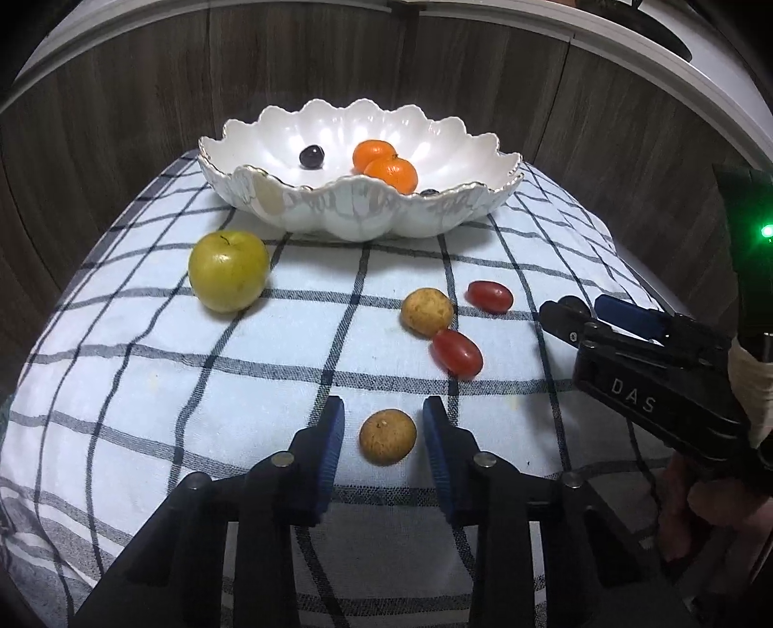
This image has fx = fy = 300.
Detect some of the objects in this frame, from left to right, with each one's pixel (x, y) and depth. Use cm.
1. yellow-green apple: [228, 270], 13.3 cm
2. white scalloped bowl: [293, 170], 27.0 cm
3. dark purple grape: [311, 157], 26.4 cm
4. small brown potato: [388, 435], 10.7 cm
5. small brown potato: [426, 311], 15.0 cm
6. red grape tomato: [456, 352], 14.1 cm
7. red grape tomato: [492, 297], 17.4 cm

